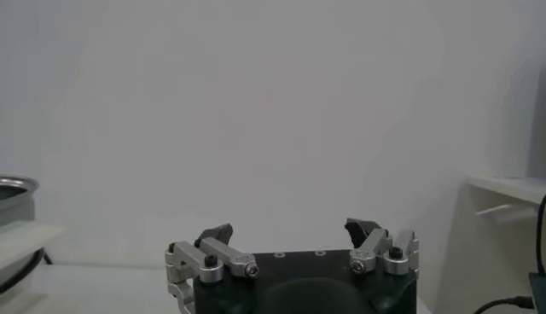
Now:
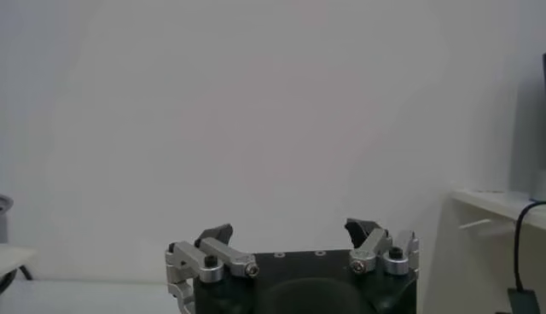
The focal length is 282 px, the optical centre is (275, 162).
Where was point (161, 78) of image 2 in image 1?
[175, 64]
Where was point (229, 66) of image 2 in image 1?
[243, 52]
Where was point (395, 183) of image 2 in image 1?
[410, 170]
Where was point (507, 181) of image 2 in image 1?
[525, 167]
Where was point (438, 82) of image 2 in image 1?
[455, 66]
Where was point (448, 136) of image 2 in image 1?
[465, 122]
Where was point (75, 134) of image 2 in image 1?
[90, 121]
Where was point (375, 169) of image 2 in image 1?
[390, 155]
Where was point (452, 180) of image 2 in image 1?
[469, 166]
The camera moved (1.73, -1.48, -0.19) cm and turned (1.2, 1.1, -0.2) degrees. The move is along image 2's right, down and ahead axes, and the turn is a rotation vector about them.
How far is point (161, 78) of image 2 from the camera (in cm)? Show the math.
Match in image 1: (175, 64)
Lens distortion: small
Without the rotation = (175, 64) rotated by (-1.2, -1.1, 0.2) degrees = (170, 70)
Parallax in x = 170 − 161 = 9 px, too small to triangulate
Estimated depth ≈ 53.1 cm
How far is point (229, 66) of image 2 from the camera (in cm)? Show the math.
Match in image 1: (243, 52)
Lens distortion: small
Without the rotation = (243, 52) rotated by (-1.2, -1.1, 0.2) degrees = (238, 58)
Parallax in x = 238 − 229 = 9 px, too small to triangulate
Estimated depth ≈ 52.9 cm
